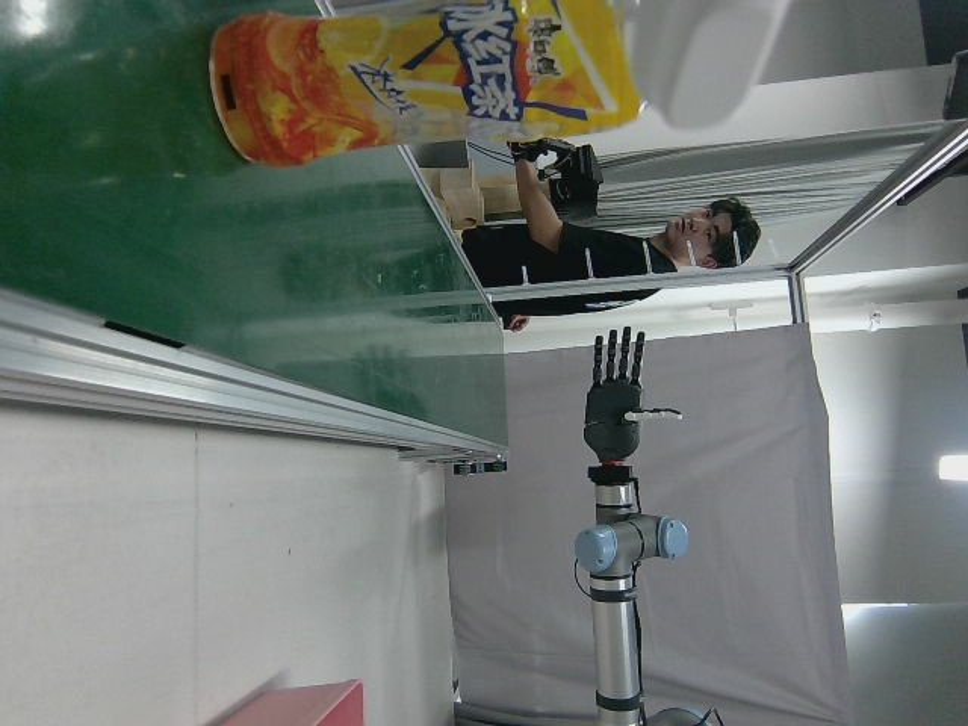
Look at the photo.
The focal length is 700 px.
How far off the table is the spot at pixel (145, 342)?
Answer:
about 0 millimeters
